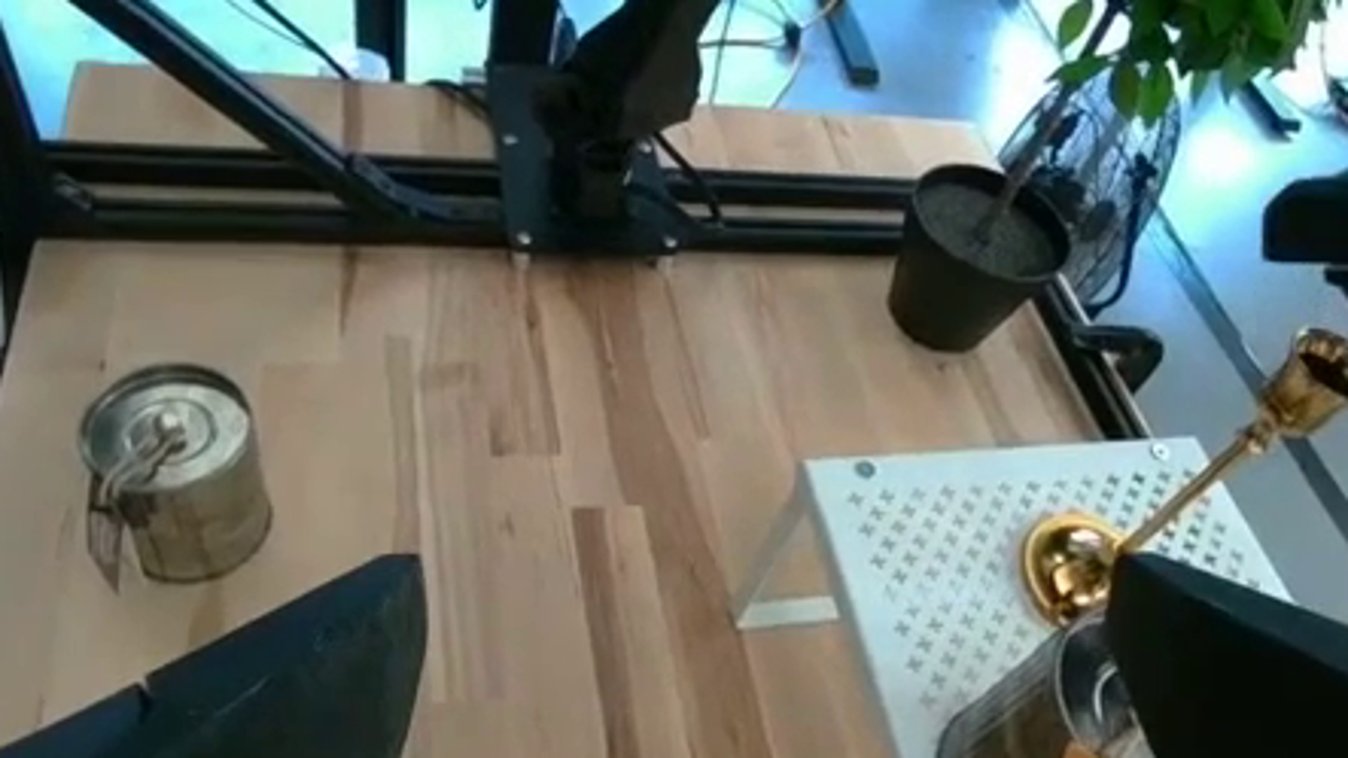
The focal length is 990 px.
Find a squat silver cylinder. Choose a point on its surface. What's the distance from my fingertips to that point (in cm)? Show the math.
Where the fingertips would meet: at (791, 590), depth ≈ 10.9 cm
Squat silver cylinder: at (171, 461), depth ≈ 46.2 cm
Forward = object depth - fingertip depth = 46.2 - 10.9 = 35.3 cm
Right of the fingertips ≈ -25.7 cm
Down from the fingertips ≈ 0.0 cm
Distance = √(forward² + right² + down²) = √(35.3² + (-25.7)² + 0.0²) = 43.7 cm
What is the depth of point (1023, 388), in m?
0.755
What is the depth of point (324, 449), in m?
0.587
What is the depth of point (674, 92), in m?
0.641
